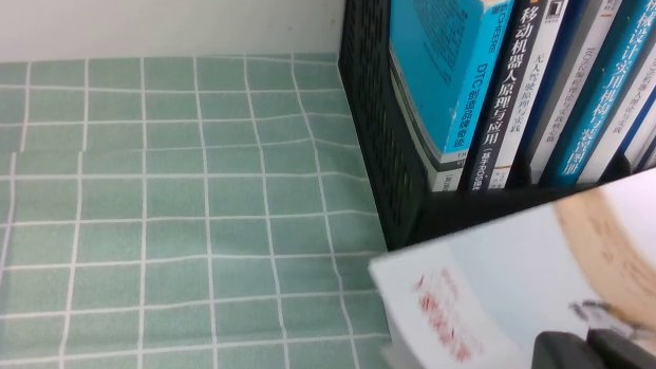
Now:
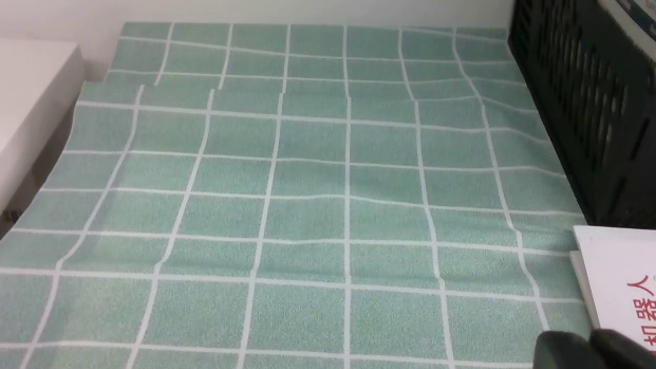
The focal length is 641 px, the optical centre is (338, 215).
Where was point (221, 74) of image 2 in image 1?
[83, 121]
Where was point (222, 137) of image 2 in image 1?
[95, 199]
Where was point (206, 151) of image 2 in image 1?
[83, 216]
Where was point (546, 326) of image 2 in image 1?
[356, 359]
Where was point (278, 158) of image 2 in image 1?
[148, 218]
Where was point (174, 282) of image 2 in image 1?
[77, 358]
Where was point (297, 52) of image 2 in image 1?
[152, 88]
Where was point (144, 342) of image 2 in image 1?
out of view
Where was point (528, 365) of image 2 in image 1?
out of view
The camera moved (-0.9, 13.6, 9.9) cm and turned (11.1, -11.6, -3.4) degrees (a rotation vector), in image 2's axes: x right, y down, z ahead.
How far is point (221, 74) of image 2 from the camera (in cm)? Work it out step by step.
Match in image 1: (83, 121)
Lens distortion: small
Without the rotation = (83, 121) rotated by (-11.1, 11.6, 3.4) degrees = (228, 238)
Shift in y = 238 − 74 = 164 px
Pixels from centre = 238 − 215 = 23 px
Depth = (focal length × move down − pixels from centre × move ahead) ÷ shift = (641 × 13.6 − 23 × 9.9) ÷ 164 = (8717.6 − 227.7) ÷ 164 = 8489.9 ÷ 164 = 51.8 cm
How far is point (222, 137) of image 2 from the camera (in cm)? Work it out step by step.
Match in image 1: (95, 199)
Lens distortion: small
Without the rotation = (95, 199) rotated by (-11.1, 11.6, 3.4) degrees = (231, 312)
Shift in y = 312 − 137 = 175 px
Pixels from centre = 312 − 215 = 97 px
Depth = (focal length × move down − pixels from centre × move ahead) ÷ shift = (641 × 13.6 − 97 × 9.9) ÷ 175 = (8717.6 − 960.3) ÷ 175 = 7757.3 ÷ 175 = 44.3 cm
